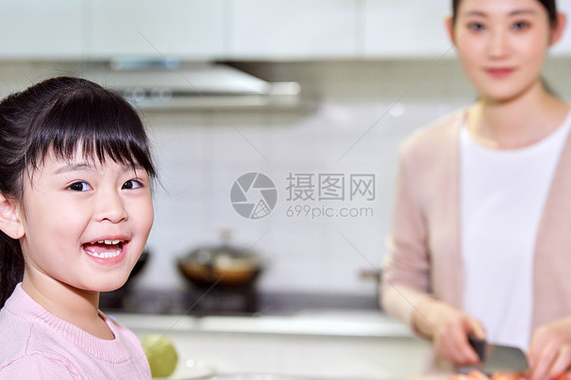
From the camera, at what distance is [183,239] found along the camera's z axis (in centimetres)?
158

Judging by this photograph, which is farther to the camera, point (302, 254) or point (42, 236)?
point (302, 254)

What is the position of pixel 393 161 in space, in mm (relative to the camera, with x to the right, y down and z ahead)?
(162, -43, 1244)

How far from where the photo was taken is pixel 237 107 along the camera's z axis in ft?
8.26

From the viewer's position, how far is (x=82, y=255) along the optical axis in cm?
69

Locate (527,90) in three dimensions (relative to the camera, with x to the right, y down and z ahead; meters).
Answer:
(0.42, -0.18, 1.44)

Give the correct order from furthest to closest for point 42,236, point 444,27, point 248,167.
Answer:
point 444,27
point 248,167
point 42,236

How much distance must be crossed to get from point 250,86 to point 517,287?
1125 mm

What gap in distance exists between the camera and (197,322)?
206 cm

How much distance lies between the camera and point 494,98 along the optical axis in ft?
4.64

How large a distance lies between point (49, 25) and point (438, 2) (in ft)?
3.74

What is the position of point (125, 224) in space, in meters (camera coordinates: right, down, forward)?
(-0.13, 0.03, 0.70)

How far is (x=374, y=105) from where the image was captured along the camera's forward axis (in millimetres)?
2524

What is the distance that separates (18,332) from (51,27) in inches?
77.2

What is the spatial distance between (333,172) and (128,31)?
5.83 ft

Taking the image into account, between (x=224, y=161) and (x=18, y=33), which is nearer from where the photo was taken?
(x=224, y=161)

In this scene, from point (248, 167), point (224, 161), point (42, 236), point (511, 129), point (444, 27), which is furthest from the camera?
point (444, 27)

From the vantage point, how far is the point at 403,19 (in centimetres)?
227

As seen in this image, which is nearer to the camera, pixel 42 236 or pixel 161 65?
pixel 42 236

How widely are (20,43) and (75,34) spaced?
179 mm

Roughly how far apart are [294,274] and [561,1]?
3.69 ft

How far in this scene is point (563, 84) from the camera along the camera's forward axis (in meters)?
2.37

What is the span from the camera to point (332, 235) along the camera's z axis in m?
0.96
